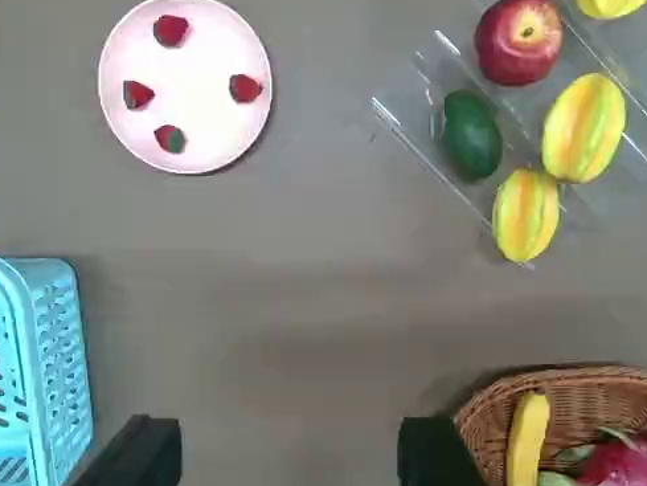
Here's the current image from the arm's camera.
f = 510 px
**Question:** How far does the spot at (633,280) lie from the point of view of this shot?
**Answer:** around 65.1 cm

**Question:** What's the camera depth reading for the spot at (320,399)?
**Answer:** around 66.9 cm

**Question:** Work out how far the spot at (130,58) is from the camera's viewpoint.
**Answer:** around 59.4 cm

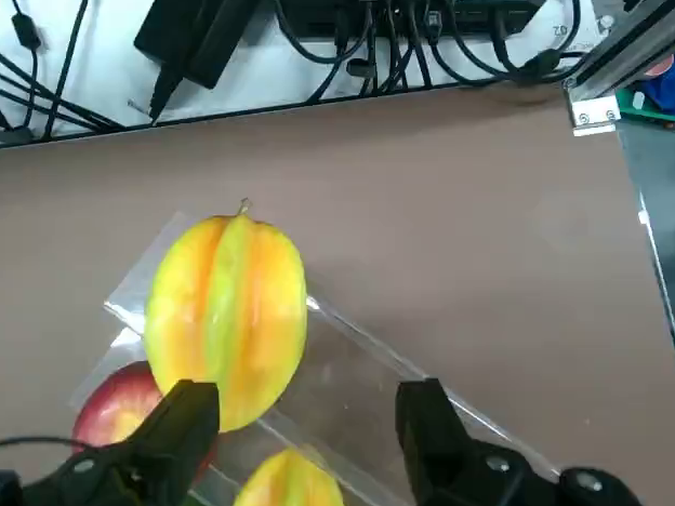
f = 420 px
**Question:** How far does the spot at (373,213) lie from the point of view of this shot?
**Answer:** around 41.0 cm

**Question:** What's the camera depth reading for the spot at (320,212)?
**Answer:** around 40.7 cm

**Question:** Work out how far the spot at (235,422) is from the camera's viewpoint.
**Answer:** around 18.8 cm

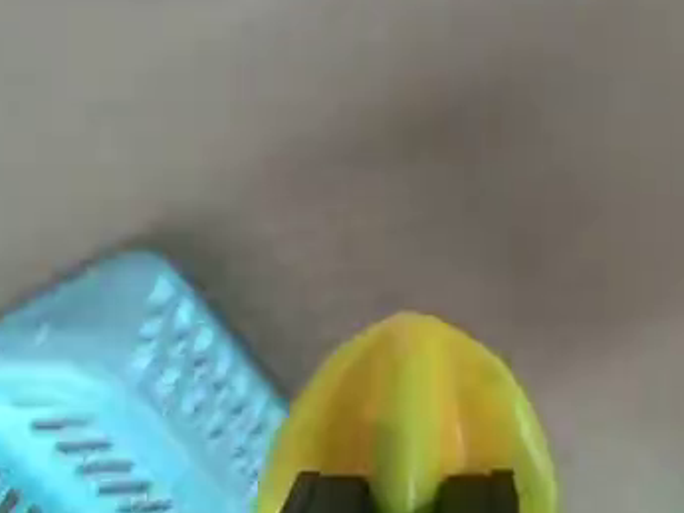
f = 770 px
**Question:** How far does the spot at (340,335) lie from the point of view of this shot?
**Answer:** around 50.7 cm

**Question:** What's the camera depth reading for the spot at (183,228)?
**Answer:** around 47.4 cm

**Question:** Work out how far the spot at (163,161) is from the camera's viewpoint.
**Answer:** around 45.6 cm

